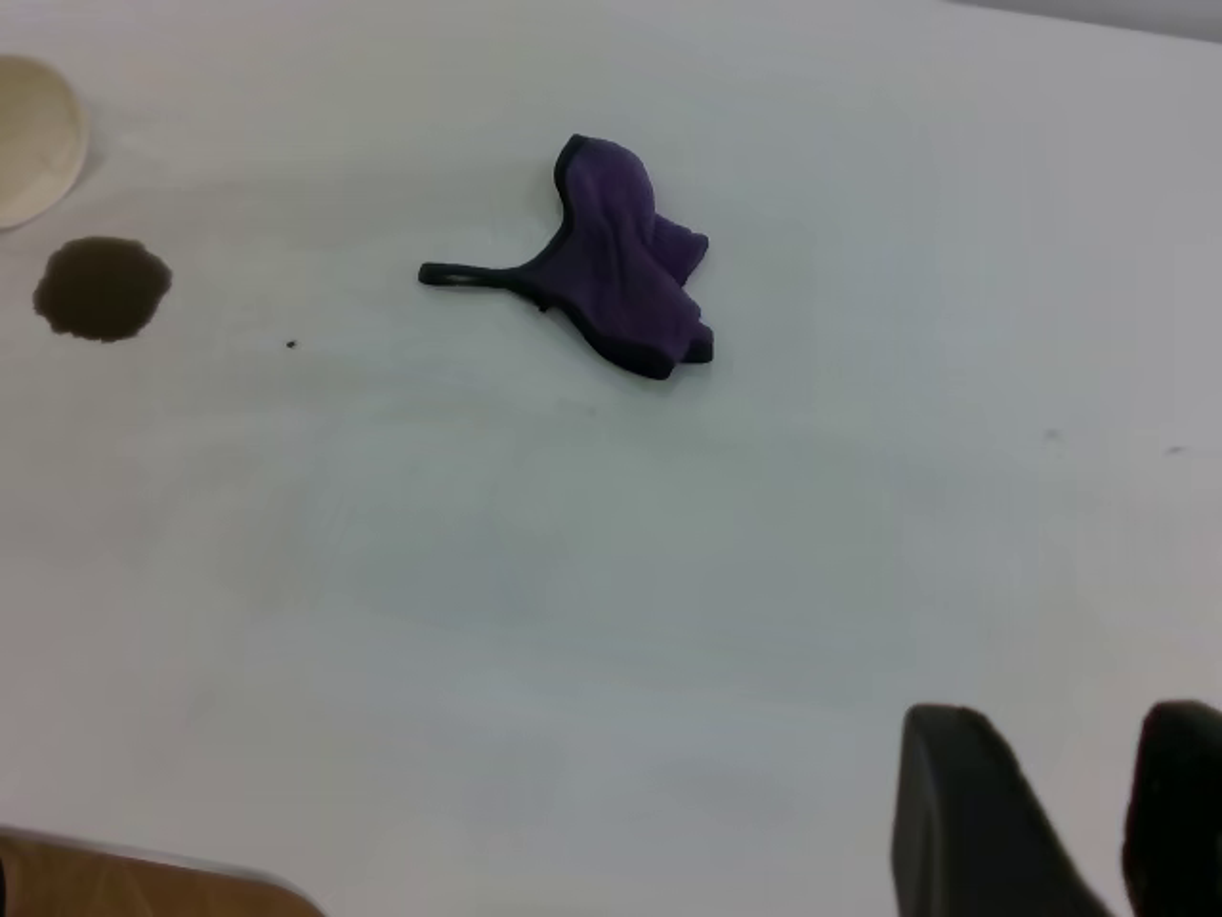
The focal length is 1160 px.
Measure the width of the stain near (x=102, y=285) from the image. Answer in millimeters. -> The stain near (x=102, y=285): about 60 mm.
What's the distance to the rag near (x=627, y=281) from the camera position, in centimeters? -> The camera is 58.5 cm from the rag near (x=627, y=281).
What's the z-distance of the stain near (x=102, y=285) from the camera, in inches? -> About 23.2 in.
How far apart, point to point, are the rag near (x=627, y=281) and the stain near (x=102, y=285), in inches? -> Around 10.4 in.
